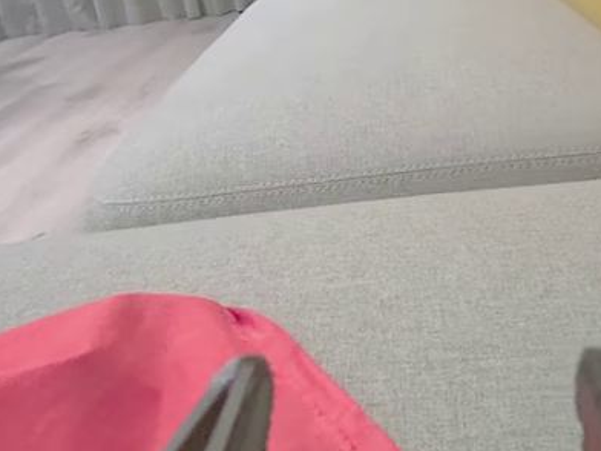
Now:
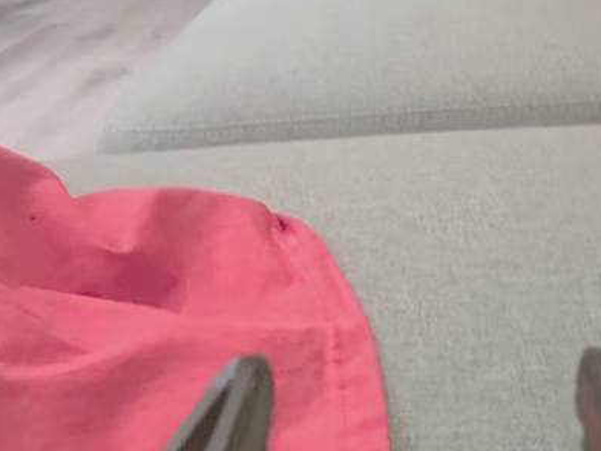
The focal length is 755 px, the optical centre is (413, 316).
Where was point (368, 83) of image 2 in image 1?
[347, 145]
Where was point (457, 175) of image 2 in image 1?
[434, 247]
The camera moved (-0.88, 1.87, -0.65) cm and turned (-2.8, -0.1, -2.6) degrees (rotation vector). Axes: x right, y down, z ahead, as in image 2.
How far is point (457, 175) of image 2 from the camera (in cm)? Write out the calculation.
In image 1: (434, 247)
Lens distortion: small
Without the rotation = (434, 247) rotated by (2.8, 0.1, 2.6) degrees = (439, 211)
Parallax in y = 211 − 175 = 36 px
Pixels from centre = 211 − 316 = -105 px
Depth = (focal length × move down − pixels from centre × move ahead) / parallax = (755 × 1.87 − (-105) × (-0.65)) / 36 = (1411.85 − 68.25) / 36 = 1343.6 / 36 = 37.3 cm
